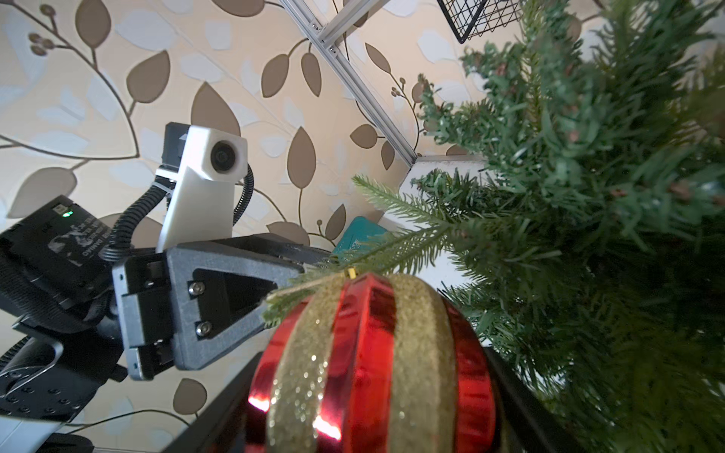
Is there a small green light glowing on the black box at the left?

Yes, a small green light is lit on it.

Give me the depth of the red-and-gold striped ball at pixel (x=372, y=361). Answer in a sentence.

The red-and-gold striped ball at pixel (x=372, y=361) sits 2.5 inches from the camera.

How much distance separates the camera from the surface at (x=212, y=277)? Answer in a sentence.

In camera coordinates, the surface at (x=212, y=277) has a depth of 6.2 inches.

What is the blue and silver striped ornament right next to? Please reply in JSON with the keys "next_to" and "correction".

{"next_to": "green needle-covered branches", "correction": "The striped ornament is red and gold, not blue and silver."}

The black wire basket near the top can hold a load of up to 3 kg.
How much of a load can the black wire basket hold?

Up to 3 kg

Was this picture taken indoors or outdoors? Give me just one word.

Indoors

